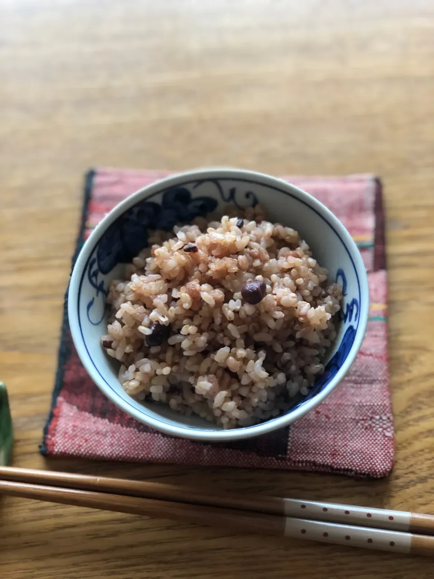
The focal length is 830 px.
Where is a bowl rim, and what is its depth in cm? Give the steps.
Pixel: (160, 188)
Edge pixels: (72, 332), (366, 274)
Size in pixels = sqrt((366 - 72)^2 + (332 - 274)^2) = 300 px
True size ≈ 11.7 cm
Depth = focal length * true size / size in pixels = 830 * 11.7 / 300 = 32.4 cm
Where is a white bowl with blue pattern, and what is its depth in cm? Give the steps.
Pixel: (183, 210)
Edge pixels: (68, 300), (361, 261)
Size in pixels = sqrt((361 - 68)^2 + (300 - 261)^2) = 296 px
True size ≈ 12.1 cm
Depth = focal length * true size / size in pixels = 830 * 12.1 / 296 = 33.9 cm
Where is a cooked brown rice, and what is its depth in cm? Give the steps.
Pixel: (217, 324)
Edge pixels: (103, 344), (341, 294)
Size in pixels = sqrt((341 - 103)^2 + (344 - 294)^2) = 243 px
True size ≈ 9.4 cm
Depth = focal length * true size / size in pixels = 830 * 9.4 / 243 = 32.1 cm
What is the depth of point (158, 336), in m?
0.318
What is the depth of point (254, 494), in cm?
33.1
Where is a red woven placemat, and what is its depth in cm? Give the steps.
Pixel: (289, 447)
Edge pixels: (52, 406), (384, 340)
Size in pixels = sqrt((384 - 52)^2 + (406 - 340)^2) = 338 px
True size ≈ 14.1 cm
Depth = focal length * true size / size in pixels = 830 * 14.1 / 338 = 34.6 cm
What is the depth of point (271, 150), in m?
0.417
